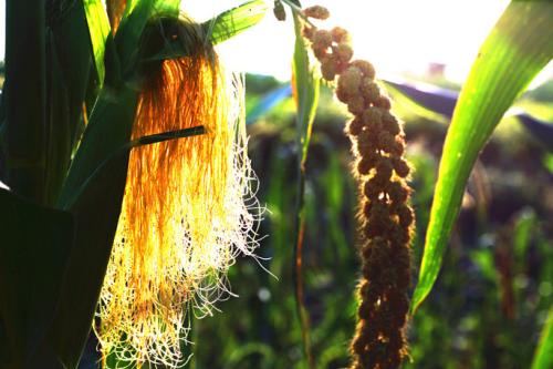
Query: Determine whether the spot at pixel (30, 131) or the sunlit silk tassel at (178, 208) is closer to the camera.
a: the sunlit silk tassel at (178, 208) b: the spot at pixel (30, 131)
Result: b
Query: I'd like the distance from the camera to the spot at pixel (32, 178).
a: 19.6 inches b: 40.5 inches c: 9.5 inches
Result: a
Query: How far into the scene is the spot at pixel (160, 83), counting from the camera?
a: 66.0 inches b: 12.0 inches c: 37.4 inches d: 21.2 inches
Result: d
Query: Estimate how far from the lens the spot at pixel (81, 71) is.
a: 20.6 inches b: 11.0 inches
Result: a
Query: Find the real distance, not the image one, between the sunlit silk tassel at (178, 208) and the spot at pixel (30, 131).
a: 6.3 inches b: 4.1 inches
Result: b
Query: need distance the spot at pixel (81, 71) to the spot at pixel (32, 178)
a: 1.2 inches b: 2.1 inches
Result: b
